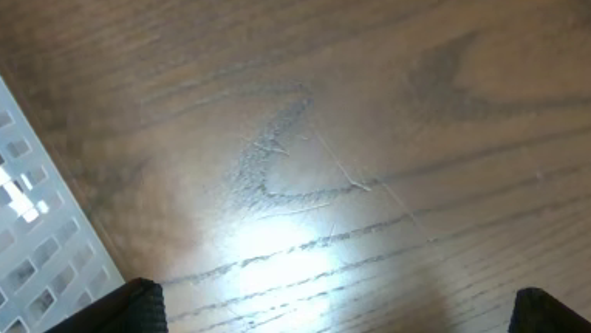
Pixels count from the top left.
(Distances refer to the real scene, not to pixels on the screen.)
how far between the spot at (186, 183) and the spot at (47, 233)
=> ~6.0 centimetres
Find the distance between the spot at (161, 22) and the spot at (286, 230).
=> ~11.0 centimetres
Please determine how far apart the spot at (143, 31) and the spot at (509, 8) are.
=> ~16.0 centimetres
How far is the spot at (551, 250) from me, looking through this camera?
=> ~24.1 centimetres
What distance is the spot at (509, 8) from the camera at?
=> ~20.9 centimetres
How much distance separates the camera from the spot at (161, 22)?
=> ~21.9 centimetres
